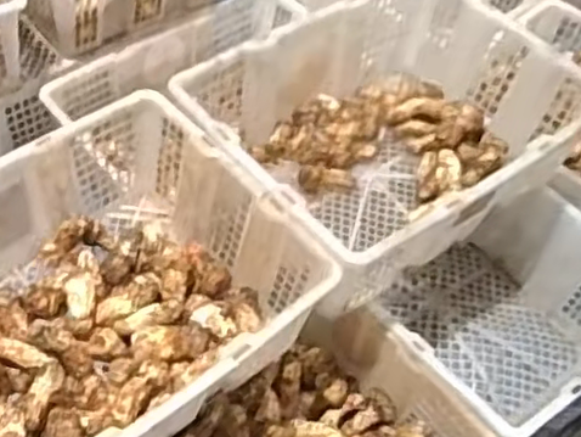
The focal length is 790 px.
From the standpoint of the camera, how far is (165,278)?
937 mm

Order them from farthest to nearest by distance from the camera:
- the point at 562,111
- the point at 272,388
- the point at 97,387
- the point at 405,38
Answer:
the point at 405,38
the point at 562,111
the point at 272,388
the point at 97,387

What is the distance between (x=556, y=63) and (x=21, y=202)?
2.439 ft

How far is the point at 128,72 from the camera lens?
131.9 centimetres

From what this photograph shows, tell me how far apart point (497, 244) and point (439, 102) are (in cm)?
27.3

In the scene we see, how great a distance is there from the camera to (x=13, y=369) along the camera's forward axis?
0.887 metres

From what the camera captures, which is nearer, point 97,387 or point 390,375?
point 97,387

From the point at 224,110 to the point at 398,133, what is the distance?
0.882 ft

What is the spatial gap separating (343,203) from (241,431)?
0.352 meters

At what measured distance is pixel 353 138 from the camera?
1.207 m

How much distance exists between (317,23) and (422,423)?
55.5cm

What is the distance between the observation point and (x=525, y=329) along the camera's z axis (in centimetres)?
124.4

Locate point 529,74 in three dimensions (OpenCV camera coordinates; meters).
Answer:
(0.333, -0.199, 1.184)

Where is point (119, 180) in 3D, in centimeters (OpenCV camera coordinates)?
(-23.3, -5.1, 106.9)

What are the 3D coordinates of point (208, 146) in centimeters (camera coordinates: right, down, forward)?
(-9.8, -8.4, 94.2)

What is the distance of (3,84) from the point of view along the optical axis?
119.4cm

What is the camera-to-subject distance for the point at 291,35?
3.626 ft

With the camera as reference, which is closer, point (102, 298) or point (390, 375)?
point (102, 298)

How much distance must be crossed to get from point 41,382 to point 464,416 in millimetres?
501

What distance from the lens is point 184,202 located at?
3.321 feet

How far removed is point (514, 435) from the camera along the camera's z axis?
94.3 centimetres

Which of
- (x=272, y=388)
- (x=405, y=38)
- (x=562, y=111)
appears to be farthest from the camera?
(x=405, y=38)

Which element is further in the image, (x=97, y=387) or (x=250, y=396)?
(x=250, y=396)
